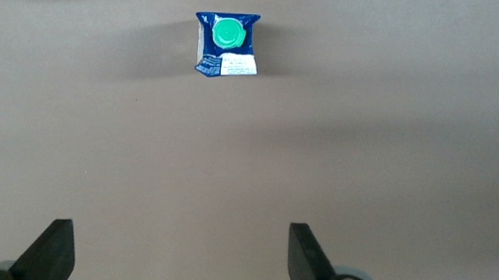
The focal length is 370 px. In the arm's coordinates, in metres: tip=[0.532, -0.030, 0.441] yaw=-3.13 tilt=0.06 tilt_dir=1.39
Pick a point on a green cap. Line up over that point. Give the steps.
Green cap: pixel (227, 30)
Spot straight below the gripper: (202, 102)
Error right in the picture ≈ 0.033 m
Error up in the picture ≈ 0.105 m
Picture right, in the arm's axes = (cos(yaw), sin(yaw)) = (cos(-3.13), sin(-3.13)) = (-1.000, -0.012)
Picture up, in the arm's axes = (-sin(yaw), cos(yaw)) = (0.012, -1.000)
Move = error right × picture right + error up × picture up = 0.033 × (-1.000, -0.012) + 0.105 × (0.012, -1.000) = (-0.032, -0.105) m
Target = tip + move = (0.532, -0.030) + (-0.032, -0.105) = (0.500, -0.135) m
Length of the move = √((-0.032)² + (-0.105)²) = 0.110 m
Lined up already (within 0.02 m)? 0.110 ≥ 0.02, so no
